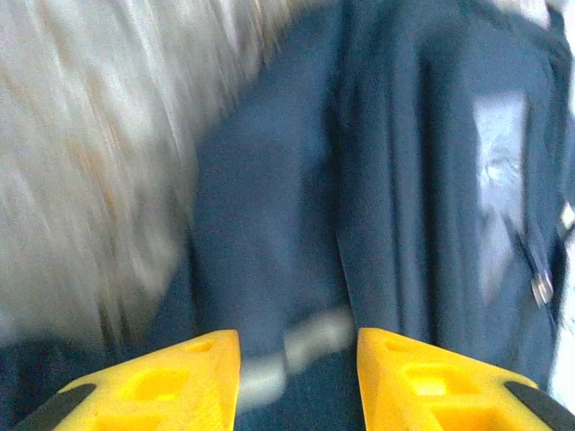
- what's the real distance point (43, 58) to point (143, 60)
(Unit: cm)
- As the crow flies, point (43, 58) to point (143, 60) is 3 centimetres.
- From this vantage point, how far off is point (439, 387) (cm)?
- From the lens, point (439, 387) is about 7 centimetres away.
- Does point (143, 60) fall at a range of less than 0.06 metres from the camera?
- no
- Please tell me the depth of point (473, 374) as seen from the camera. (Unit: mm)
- Looking through the camera, point (473, 374) is about 65 millimetres away.
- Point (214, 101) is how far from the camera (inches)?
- From where the picture was taken, point (214, 101) is about 5 inches away.
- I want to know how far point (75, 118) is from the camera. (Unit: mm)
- Point (75, 118) has a depth from the camera of 100 millimetres.
